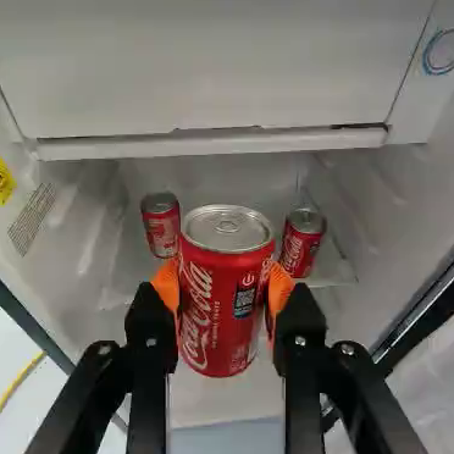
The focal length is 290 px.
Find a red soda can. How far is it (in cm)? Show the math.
Position in the image: (305, 225)
Opposite edges: (283, 236), (316, 248)
Apparent size = sqrt((316 - 283)**2 + (248 - 236)**2) = 35 px
Actual size ~ 4.9 cm
Depth = focal length * actual size / apparent size = 290 * 4.9 / 35 = 40.6 cm
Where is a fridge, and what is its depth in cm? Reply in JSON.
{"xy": [411, 99], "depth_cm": 26.5}
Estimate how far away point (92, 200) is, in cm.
42.5
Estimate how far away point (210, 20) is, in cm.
20.2
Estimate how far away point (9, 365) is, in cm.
71.2
